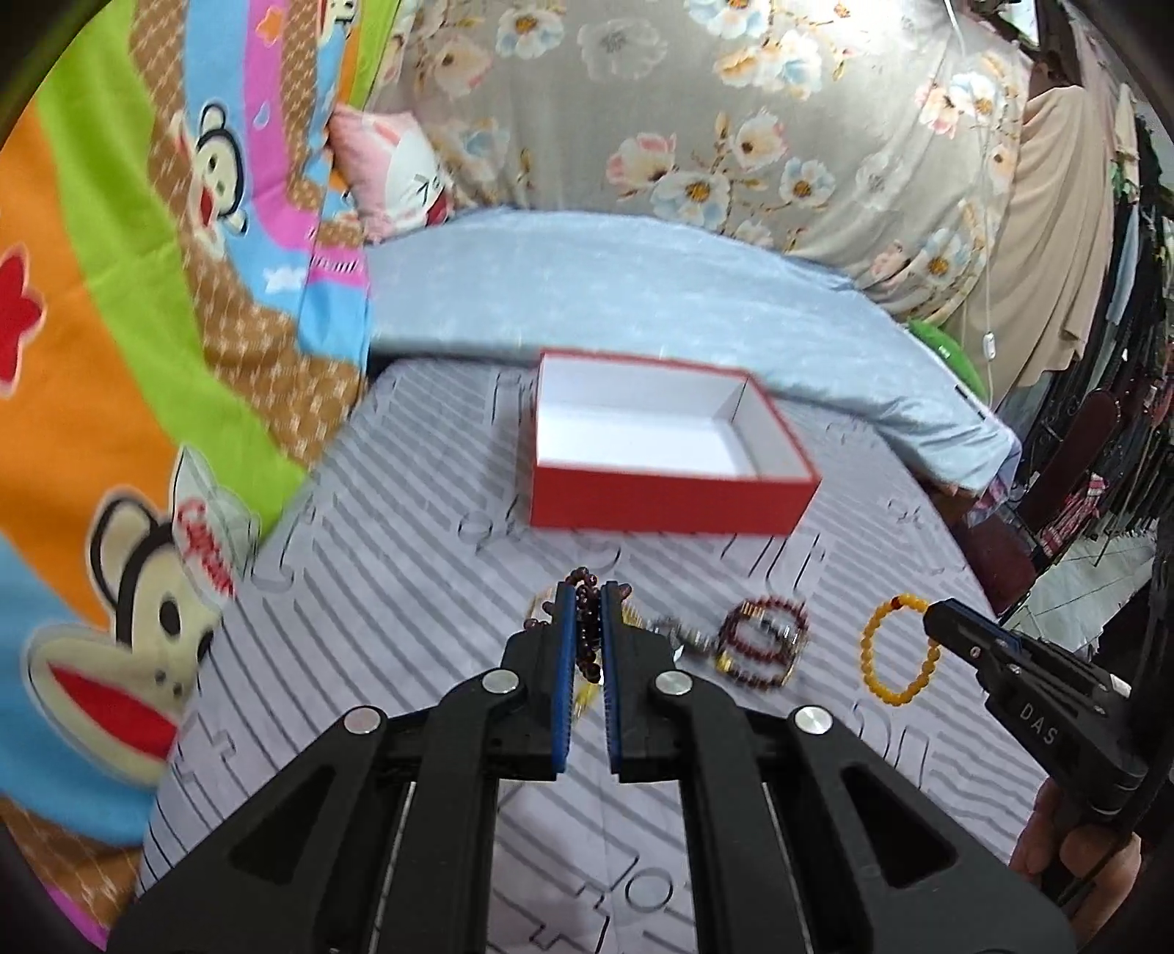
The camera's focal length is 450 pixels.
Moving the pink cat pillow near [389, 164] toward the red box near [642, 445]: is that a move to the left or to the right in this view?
Right

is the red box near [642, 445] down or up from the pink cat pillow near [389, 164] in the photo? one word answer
Down

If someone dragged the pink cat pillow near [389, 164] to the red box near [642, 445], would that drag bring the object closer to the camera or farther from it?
Closer

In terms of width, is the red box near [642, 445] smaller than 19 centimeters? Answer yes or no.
No

